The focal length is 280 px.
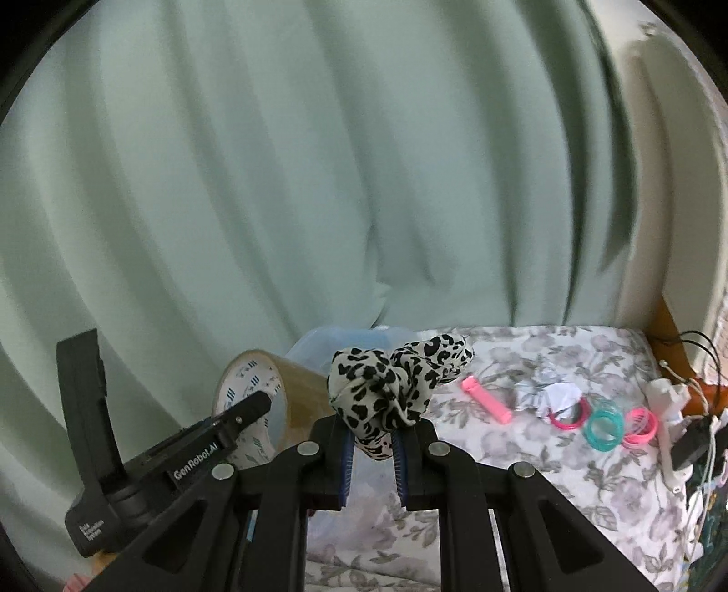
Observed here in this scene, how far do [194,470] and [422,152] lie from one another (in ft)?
1.44

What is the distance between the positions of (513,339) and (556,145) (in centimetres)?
36.4

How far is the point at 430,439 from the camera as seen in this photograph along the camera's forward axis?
8.8 centimetres

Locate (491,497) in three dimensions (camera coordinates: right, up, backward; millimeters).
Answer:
(35, -51, -63)

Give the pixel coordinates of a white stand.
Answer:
(669, 424)

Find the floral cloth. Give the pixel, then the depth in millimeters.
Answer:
(544, 449), 304 millimeters

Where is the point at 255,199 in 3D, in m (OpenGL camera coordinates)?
(-0.196, 0.210, -0.425)

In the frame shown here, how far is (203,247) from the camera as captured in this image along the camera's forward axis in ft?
1.13

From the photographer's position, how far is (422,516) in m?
0.29

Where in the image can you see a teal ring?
(603, 428)

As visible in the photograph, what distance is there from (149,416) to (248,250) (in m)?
0.31

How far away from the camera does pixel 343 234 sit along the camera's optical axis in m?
0.50

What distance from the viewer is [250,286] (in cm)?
41.7

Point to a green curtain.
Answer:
[319, 182]

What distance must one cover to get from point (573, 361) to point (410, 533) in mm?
387

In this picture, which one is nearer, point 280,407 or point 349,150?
point 280,407

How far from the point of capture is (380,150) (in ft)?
1.21

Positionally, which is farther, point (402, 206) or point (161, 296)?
point (402, 206)

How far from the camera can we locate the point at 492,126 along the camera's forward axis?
30.7 cm

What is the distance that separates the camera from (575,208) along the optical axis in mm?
311

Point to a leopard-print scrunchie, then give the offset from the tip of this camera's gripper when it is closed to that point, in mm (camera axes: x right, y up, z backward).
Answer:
(391,383), offset (7, 15, 36)

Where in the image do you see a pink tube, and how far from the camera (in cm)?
(486, 401), 39.2 cm

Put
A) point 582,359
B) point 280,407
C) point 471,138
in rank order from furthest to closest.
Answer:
point 582,359
point 471,138
point 280,407
